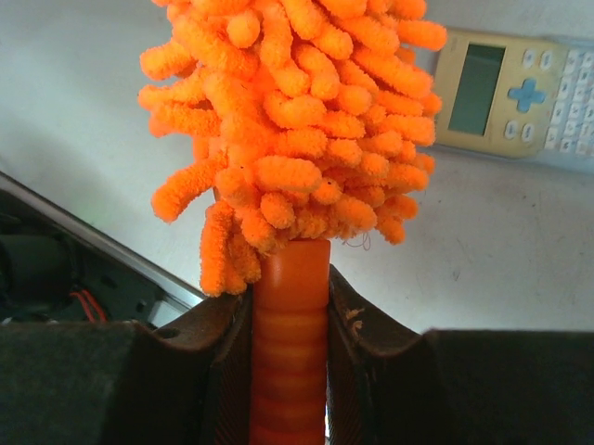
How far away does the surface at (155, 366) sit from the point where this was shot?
Somewhere near 43 mm.
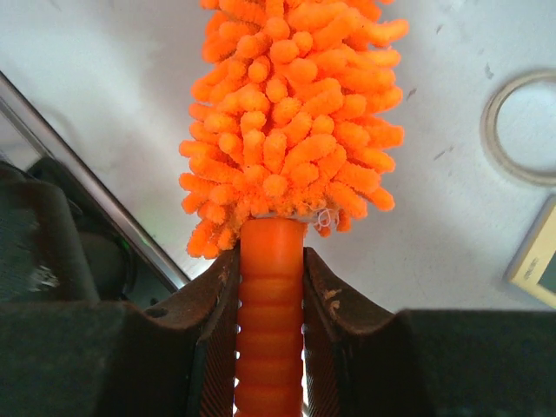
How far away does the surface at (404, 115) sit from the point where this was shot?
Somewhere near 282 mm.
